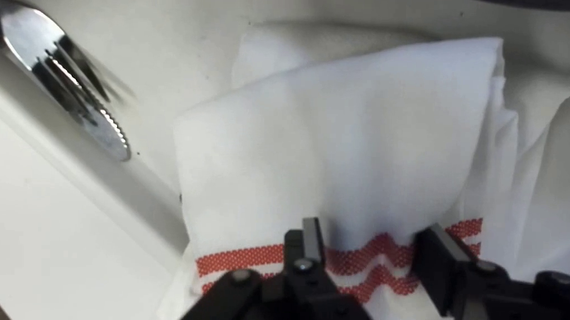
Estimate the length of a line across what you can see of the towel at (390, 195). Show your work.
Real size ≈ 17.1 cm
Opposite edges: (180, 179), (527, 206)
Apparent size = √((527 - 180)² + (206 - 179)²) = 348 px
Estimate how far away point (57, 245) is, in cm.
24.4
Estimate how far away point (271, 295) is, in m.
0.119
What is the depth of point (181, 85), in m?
0.208
